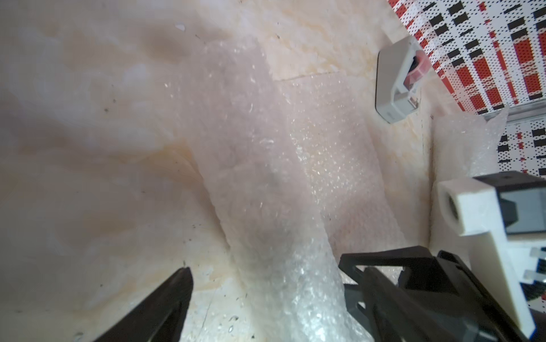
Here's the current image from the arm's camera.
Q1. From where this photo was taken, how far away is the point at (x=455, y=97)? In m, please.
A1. 0.580

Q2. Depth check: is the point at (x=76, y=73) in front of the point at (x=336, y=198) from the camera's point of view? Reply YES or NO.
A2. YES.

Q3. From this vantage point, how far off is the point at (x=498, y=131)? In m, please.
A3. 0.331

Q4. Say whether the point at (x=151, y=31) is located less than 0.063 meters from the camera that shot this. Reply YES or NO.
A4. NO.

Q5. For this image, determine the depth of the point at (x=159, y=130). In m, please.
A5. 0.136

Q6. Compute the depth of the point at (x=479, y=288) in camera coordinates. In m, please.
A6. 0.147

